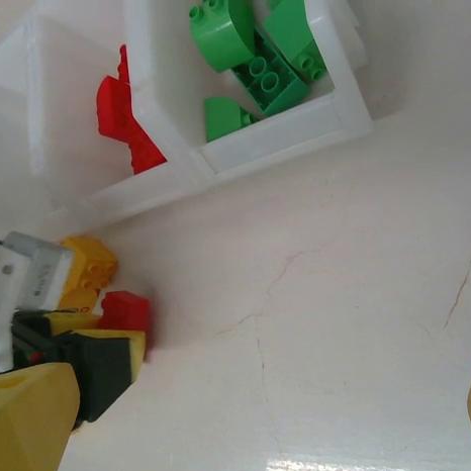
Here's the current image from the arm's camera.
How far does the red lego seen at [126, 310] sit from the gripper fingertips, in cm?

24.5 cm.

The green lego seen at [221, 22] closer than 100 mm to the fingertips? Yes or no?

No.

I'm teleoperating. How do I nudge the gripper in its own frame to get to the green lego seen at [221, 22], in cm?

Left: 3.2 cm / up: 8.4 cm / forward: 21.1 cm.

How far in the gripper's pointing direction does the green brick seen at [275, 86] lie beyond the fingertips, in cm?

20.2 cm.

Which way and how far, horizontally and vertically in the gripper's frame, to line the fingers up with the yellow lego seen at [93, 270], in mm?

Left: 155 mm / down: 104 mm.

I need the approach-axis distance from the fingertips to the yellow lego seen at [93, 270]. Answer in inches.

8.9 in.

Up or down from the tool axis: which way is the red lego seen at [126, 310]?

Down.

